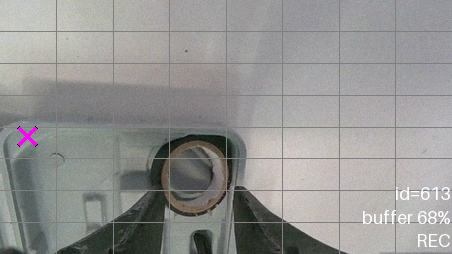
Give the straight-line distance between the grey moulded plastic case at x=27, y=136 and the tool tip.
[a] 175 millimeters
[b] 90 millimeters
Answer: b
